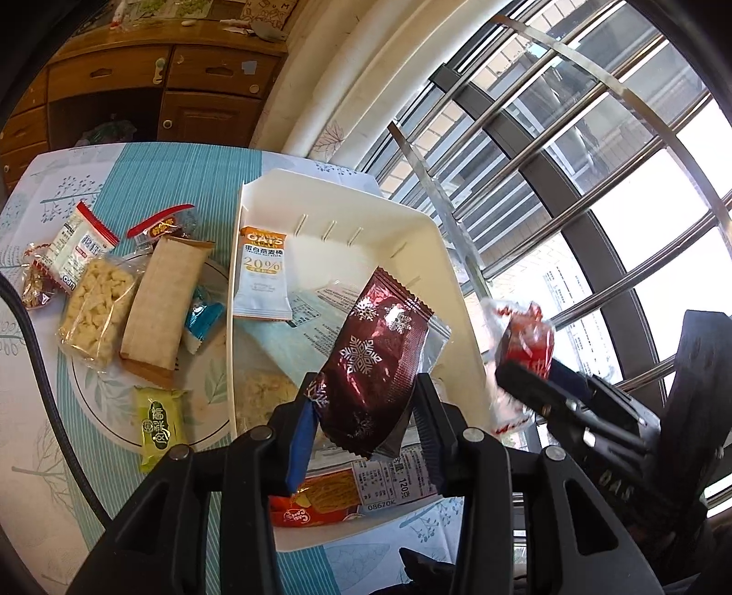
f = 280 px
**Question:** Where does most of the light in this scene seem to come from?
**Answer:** Bright daylight through the window

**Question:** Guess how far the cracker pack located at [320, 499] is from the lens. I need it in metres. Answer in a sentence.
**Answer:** The camera depth at the cracker pack located at [320, 499] is 0.158 m.

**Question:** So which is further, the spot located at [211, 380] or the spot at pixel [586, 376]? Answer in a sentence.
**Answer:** Between the spot located at [211, 380] and the spot at pixel [586, 376], the greater distance from the camera belongs to the spot located at [211, 380].

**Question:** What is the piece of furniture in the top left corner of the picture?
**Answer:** A wooden cabinet with drawers

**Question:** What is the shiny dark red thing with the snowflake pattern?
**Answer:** It is a sealed foil packet, the kind used for a snack or sweet.

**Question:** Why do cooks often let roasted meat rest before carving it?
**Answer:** Resting lets the juices settle back into the meat, so less of them run out when it is cut.

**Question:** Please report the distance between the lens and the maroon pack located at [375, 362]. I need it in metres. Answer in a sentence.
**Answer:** The distance between the lens and the maroon pack located at [375, 362] is 0.114 m.

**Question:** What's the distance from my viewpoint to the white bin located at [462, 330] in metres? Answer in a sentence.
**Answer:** Looking through the camera, the white bin located at [462, 330] is about 0.304 m away.

